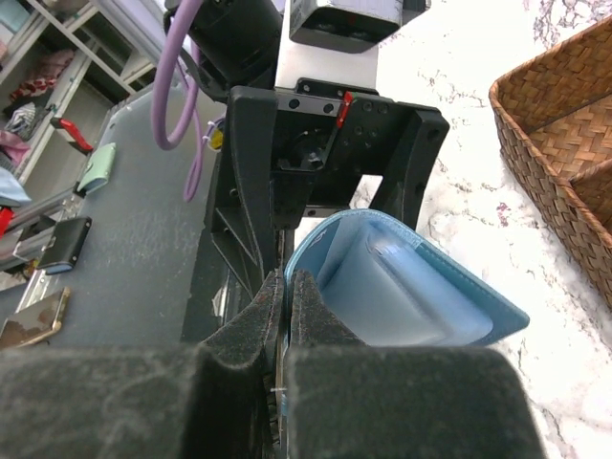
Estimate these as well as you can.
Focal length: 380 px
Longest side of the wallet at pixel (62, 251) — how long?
~109 millimeters

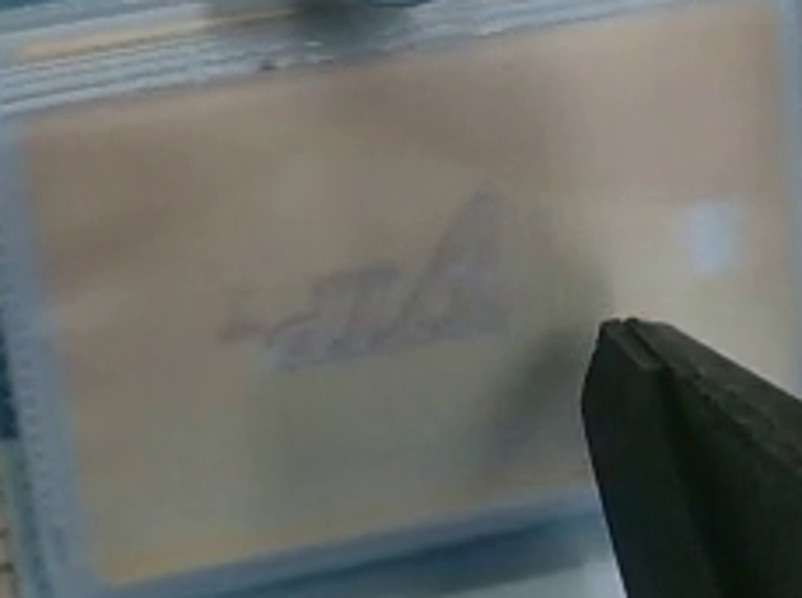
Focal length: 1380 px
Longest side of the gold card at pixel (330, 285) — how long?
~86 millimeters

